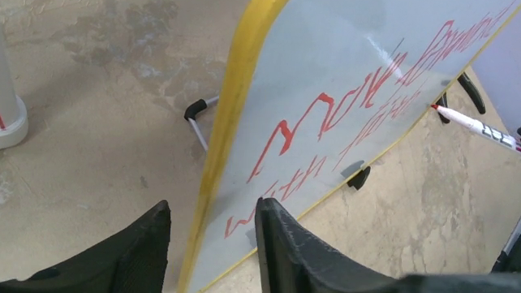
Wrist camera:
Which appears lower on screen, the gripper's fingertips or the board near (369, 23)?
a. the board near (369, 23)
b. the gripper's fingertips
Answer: b
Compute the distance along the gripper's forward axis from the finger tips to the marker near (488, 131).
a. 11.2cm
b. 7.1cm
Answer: a
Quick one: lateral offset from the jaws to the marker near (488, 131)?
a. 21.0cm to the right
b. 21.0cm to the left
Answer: a
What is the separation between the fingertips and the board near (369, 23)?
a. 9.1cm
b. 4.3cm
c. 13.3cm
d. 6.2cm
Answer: a
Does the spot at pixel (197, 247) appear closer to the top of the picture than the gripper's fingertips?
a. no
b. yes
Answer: a
